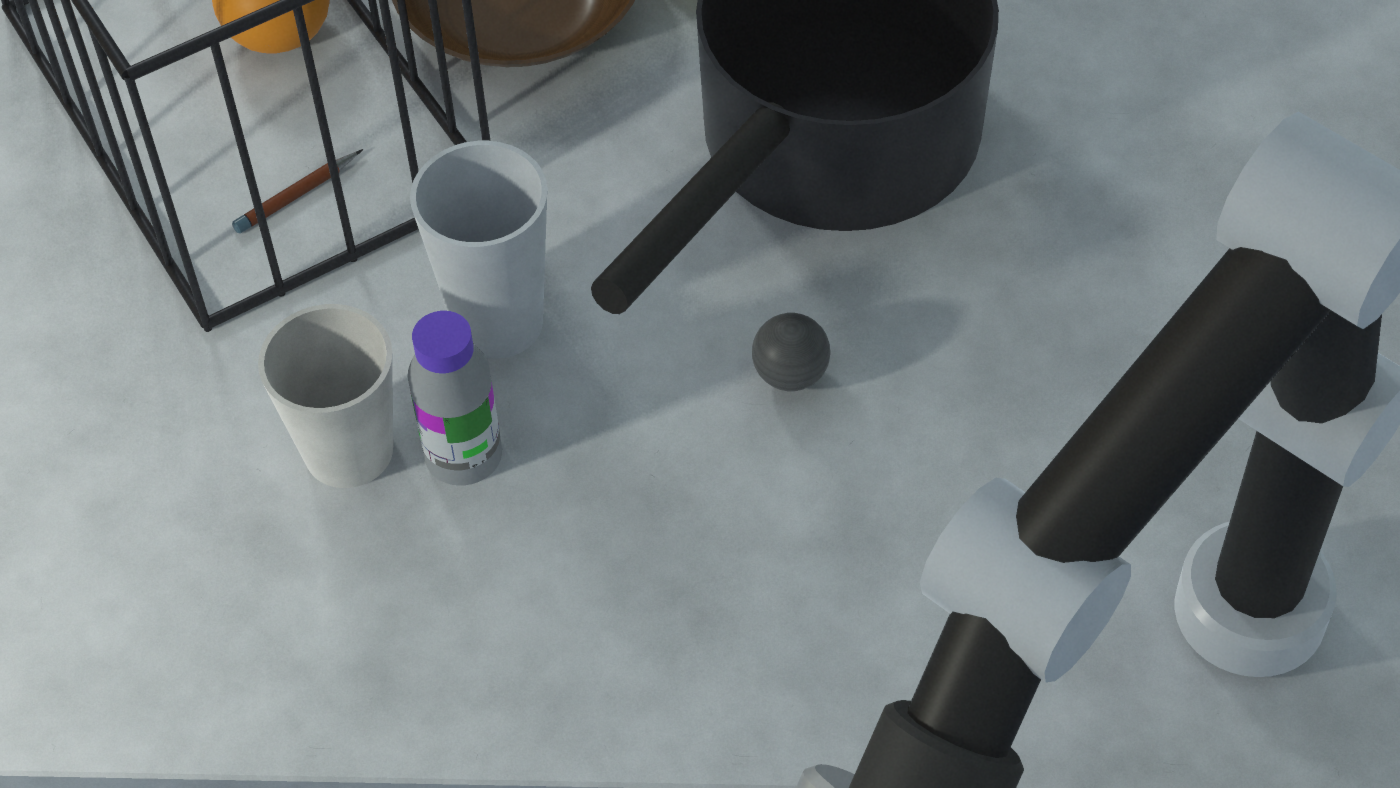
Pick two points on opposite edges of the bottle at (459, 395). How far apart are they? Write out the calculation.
Real size ≈ 4.1 cm
Edge pixels: (413, 404), (492, 390)
Size in the image = √((492 - 413)² + (404 - 390)²) = 80 px
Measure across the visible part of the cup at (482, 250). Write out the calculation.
Real size ≈ 6.2 cm
Edge pixels: (426, 250), (544, 250)
Size in the image = 544 - 426 = 118 px
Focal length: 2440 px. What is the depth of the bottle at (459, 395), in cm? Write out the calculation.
Depth = focal length · real size / size in the image = 2440 · 4.1 / 80 = 125.0 cm
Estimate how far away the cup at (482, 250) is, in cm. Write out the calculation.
Depth = focal length · real size / size in the image = 2440 · 6.2 / 118 = 128.2 cm
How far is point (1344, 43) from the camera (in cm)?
147.8
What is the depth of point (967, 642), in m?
0.986
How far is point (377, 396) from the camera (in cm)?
124.8
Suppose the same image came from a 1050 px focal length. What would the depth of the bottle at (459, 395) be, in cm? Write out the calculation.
Depth = focal length · real size / size in the image = 1050 · 4.1 / 80 = 53.8 cm
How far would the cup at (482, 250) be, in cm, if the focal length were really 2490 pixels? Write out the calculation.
Depth = focal length · real size / size in the image = 2490 · 6.2 / 118 = 130.8 cm
